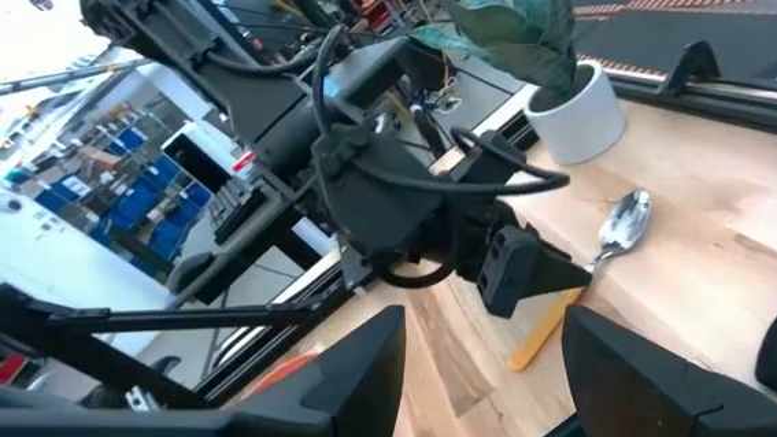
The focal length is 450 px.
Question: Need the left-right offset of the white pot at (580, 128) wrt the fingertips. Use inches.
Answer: Looks like 5.4 inches to the right.

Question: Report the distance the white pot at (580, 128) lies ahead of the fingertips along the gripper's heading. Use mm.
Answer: 405 millimetres more.

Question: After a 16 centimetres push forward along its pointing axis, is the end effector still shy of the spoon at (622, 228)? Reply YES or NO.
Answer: YES

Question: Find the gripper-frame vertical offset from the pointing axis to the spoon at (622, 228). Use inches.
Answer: The gripper should go 2.6 inches down.

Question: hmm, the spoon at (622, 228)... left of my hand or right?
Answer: I'm going with right.

